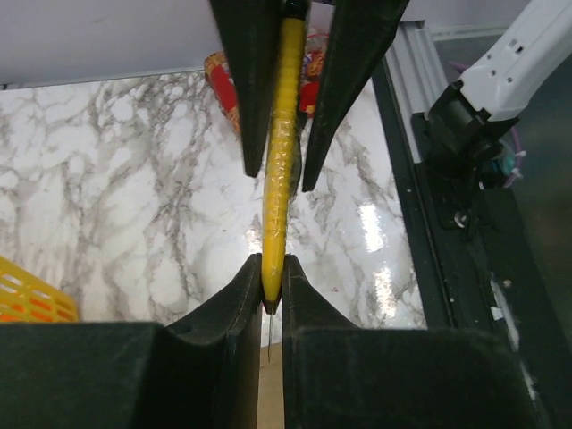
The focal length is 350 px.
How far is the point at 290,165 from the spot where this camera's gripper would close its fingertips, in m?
0.044

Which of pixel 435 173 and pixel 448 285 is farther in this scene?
pixel 435 173

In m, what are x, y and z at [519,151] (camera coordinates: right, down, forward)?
(0.350, -0.102, 0.524)

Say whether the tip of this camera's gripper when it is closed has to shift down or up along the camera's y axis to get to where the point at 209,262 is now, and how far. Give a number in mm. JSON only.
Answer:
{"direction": "down", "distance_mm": 41}

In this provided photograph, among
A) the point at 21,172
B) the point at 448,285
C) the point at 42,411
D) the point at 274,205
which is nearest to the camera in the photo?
the point at 42,411

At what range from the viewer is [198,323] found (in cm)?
7.8

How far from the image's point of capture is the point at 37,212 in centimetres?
52.8

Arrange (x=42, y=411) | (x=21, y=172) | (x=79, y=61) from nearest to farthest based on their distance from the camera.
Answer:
(x=42, y=411) → (x=21, y=172) → (x=79, y=61)

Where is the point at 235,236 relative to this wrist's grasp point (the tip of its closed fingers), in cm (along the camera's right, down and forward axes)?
(-6.9, 0.6, 34.8)

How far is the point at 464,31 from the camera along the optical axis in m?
0.635

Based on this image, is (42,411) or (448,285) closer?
(42,411)

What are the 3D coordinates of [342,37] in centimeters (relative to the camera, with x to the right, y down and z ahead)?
(1.6, -5.3, 10.2)

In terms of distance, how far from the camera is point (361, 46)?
103 mm

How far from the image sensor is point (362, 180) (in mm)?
523

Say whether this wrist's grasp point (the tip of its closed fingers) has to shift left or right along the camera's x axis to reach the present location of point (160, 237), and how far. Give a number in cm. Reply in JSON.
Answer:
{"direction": "left", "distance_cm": 17.7}

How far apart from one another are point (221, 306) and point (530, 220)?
531 millimetres

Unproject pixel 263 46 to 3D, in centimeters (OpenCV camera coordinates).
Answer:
(-0.8, -5.4, 11.0)

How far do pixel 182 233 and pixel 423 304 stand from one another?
0.341m

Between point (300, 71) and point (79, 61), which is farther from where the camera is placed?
point (79, 61)

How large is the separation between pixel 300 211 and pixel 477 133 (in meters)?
0.243

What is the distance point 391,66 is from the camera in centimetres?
61.3

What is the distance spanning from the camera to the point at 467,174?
494mm

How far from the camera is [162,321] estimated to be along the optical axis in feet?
1.488

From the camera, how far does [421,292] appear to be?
17.92 inches

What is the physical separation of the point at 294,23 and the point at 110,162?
20.36 inches

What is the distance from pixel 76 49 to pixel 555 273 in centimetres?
84.2

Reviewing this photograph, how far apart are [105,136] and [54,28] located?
0.206 meters
